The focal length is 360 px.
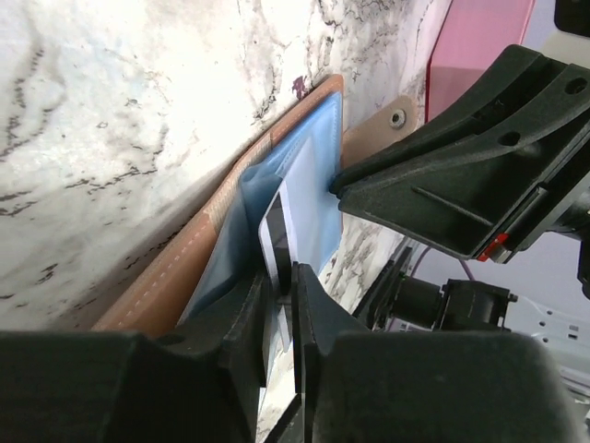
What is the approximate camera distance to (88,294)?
85 mm

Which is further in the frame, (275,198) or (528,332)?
(528,332)

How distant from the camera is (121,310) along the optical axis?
8.8 cm

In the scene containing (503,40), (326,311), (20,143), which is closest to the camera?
(20,143)

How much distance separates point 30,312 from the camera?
0.074 m

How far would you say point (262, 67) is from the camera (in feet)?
0.395

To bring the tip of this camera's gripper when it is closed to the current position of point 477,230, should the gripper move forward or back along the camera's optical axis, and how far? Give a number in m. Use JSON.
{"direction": "forward", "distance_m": 0.038}

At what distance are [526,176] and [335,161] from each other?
0.299 feet

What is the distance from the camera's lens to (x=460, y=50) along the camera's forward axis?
33.7 centimetres

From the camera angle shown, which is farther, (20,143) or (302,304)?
(302,304)

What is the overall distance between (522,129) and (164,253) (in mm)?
156

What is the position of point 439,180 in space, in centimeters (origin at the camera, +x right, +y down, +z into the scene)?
(6.8, -2.2, 17.3)

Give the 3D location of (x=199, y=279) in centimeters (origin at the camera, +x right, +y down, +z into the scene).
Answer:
(-3.0, 1.6, 11.0)

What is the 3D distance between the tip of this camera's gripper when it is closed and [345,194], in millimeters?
49

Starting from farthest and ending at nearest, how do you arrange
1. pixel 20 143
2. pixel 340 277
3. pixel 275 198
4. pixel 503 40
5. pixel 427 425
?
pixel 503 40, pixel 340 277, pixel 275 198, pixel 20 143, pixel 427 425

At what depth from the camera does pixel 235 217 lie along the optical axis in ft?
0.396

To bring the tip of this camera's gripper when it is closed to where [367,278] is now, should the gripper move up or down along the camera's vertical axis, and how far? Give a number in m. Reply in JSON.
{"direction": "down", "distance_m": 0.035}

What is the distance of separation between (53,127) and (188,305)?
0.194ft

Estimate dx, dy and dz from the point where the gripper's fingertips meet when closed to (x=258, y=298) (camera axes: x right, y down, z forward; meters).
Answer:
(-0.005, 0.002, -0.043)

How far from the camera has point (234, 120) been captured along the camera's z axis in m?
0.115

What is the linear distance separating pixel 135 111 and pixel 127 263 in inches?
1.49

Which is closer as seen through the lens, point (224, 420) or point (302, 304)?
point (224, 420)

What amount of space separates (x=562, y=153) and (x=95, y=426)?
19.5 cm

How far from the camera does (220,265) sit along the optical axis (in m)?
0.118

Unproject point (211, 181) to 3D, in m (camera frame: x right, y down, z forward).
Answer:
(-0.027, -0.014, 0.113)

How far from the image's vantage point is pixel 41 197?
0.228 ft
